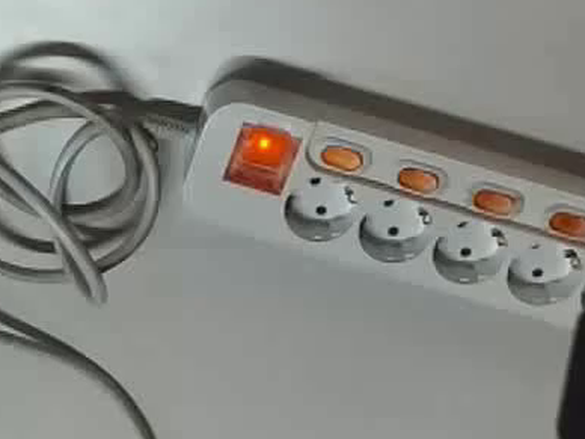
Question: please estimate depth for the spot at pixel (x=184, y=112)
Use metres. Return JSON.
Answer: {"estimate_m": 0.622}

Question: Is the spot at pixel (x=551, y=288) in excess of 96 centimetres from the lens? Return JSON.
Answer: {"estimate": false}

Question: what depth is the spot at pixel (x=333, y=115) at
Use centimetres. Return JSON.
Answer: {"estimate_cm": 60.3}

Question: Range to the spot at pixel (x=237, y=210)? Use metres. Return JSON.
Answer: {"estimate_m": 0.609}

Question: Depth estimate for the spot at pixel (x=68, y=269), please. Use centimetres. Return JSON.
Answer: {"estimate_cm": 63.3}

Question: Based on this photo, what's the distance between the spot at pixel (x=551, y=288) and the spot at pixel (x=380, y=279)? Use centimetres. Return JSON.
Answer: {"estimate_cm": 9.4}

